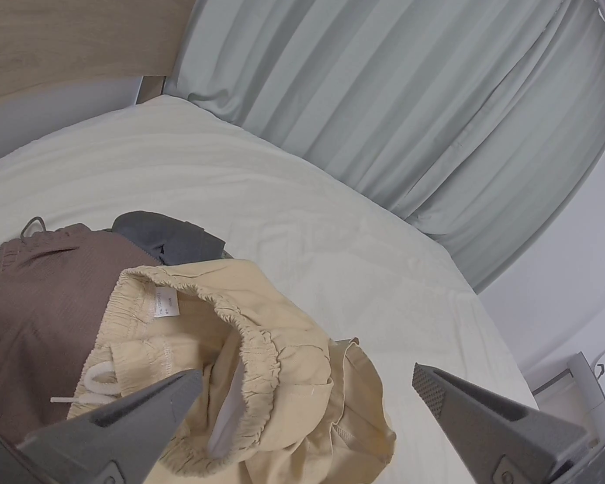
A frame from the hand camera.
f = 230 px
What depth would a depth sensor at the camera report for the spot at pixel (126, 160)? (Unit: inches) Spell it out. Fifteen inches.
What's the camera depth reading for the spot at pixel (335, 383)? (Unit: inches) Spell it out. Eight inches.
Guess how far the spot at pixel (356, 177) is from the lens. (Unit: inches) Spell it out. Forty-eight inches.
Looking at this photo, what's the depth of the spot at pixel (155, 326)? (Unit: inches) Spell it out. Seven inches.
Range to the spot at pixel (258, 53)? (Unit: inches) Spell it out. Thirty-two inches.
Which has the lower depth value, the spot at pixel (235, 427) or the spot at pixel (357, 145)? The spot at pixel (235, 427).
